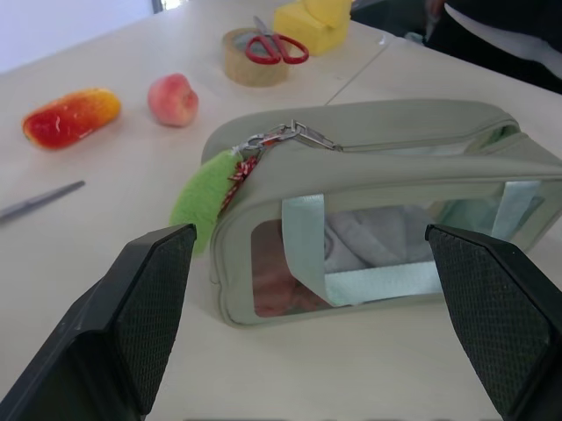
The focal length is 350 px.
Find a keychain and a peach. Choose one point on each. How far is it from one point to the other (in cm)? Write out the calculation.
Keychain: pixel (209, 192), depth ≈ 18.1 cm
Peach: pixel (172, 98), depth ≈ 40.2 cm
Gap in the image plane ≈ 15.0 cm
Depth gap = 40.2 − 18.1 = 22.1 cm
Straight-line distance = √(gap in the image plane² + depth gap²) = √(15.0² + 22.1²) = 26.7 cm
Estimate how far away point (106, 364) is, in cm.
6.1
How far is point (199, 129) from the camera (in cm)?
44.1
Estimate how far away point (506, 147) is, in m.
0.231
